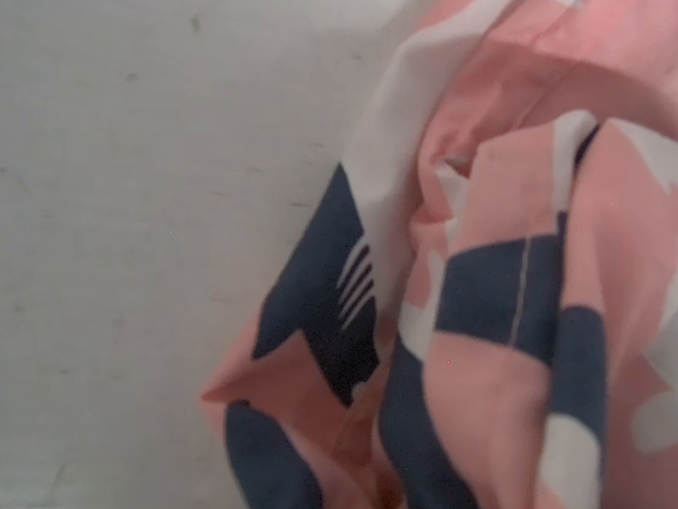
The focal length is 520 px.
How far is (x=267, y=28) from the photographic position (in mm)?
99

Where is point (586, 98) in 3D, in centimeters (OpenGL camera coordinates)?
(5.1, 3.0, -9.8)

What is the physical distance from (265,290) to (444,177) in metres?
0.04

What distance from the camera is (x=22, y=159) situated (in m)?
0.10

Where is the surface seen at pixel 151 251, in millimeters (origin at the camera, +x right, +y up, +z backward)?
(-32, 1, -103)

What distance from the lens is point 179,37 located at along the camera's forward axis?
0.10 meters

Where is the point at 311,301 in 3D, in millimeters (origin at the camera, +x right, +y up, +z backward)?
(-4, -8, -95)

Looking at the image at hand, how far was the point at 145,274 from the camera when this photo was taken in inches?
4.06

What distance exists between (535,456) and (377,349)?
4.3 cm

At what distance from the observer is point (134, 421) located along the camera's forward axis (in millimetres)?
106

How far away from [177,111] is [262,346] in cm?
4.2

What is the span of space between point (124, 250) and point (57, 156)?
0.02 metres

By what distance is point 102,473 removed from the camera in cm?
10.7

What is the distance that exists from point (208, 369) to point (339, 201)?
0.04m

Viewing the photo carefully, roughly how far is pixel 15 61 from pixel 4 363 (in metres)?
0.05

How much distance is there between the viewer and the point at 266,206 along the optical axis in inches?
4.05

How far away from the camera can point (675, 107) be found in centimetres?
9.9

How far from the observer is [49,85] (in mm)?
99
